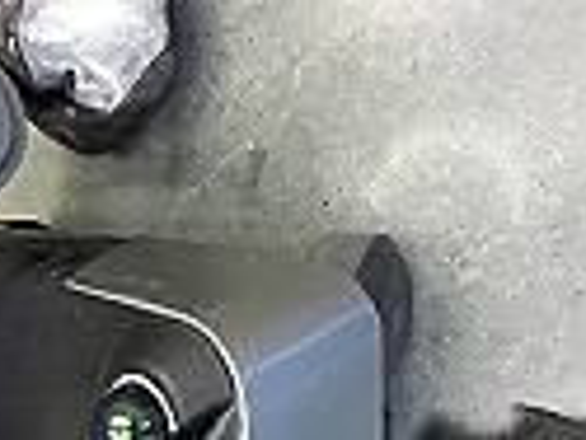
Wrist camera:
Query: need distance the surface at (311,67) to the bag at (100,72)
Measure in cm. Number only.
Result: 25.3
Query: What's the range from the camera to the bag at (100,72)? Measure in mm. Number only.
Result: 517
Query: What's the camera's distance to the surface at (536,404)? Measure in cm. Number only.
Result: 36.1
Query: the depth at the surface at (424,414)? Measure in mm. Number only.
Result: 414
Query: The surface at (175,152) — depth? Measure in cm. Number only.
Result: 58.8
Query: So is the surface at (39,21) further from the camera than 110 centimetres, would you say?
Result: nope
